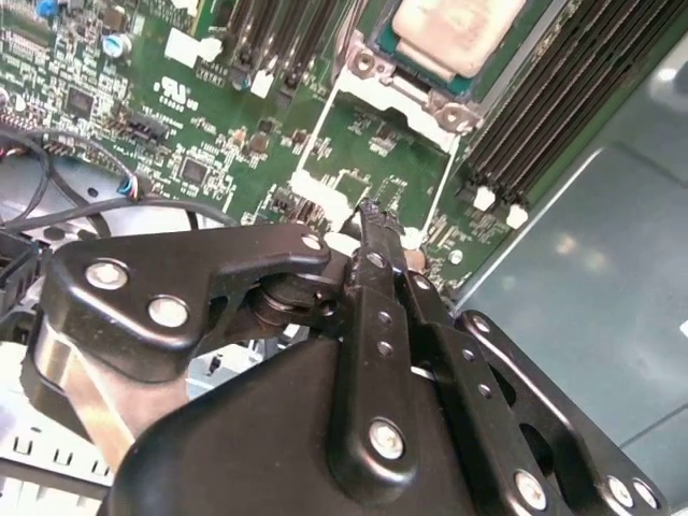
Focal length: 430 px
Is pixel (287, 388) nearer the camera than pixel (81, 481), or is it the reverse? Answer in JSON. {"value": "pixel (287, 388)"}
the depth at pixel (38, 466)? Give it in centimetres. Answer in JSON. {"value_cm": 21.7}
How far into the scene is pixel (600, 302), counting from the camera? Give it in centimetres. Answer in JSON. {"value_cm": 18.4}
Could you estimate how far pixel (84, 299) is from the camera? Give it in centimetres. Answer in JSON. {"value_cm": 6.3}
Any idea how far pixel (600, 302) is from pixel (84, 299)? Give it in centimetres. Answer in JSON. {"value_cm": 19.3}
